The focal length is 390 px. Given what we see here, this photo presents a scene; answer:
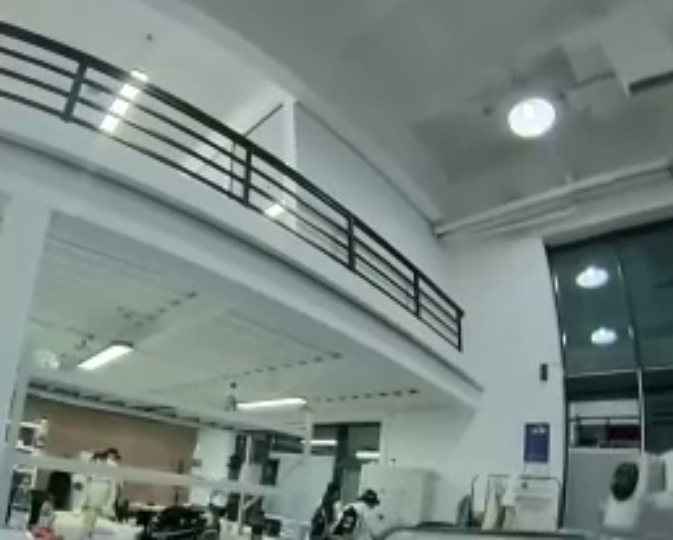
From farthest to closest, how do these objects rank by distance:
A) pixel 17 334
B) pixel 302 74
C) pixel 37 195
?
pixel 302 74 > pixel 37 195 > pixel 17 334

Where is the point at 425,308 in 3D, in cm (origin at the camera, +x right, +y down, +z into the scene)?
(99.1, 39.3, 484.6)

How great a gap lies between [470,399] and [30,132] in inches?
199.62

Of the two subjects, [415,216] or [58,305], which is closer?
[58,305]

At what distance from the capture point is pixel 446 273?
20.053 feet

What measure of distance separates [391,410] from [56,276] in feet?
15.32

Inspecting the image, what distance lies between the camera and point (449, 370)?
458.8 cm

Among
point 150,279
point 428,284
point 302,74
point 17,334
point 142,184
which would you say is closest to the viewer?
point 17,334

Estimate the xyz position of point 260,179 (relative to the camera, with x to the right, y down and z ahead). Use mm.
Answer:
(-546, -710, 3239)

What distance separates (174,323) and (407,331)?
2006 mm

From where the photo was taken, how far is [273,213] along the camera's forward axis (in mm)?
3203

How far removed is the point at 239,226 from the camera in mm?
2312

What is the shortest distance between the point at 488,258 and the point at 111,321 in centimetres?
497.0

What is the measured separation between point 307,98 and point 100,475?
12.786ft

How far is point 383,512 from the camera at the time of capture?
4648mm

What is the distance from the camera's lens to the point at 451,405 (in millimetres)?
5195

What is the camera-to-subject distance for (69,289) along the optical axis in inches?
107.30

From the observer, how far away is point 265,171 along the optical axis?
3.33 meters

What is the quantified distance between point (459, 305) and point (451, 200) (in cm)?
144.2

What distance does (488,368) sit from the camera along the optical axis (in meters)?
5.35

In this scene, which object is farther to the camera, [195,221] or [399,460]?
[399,460]

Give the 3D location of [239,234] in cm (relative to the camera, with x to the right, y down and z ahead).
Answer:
(-53.3, -21.6, 234.9)

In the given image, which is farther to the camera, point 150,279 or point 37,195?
point 150,279
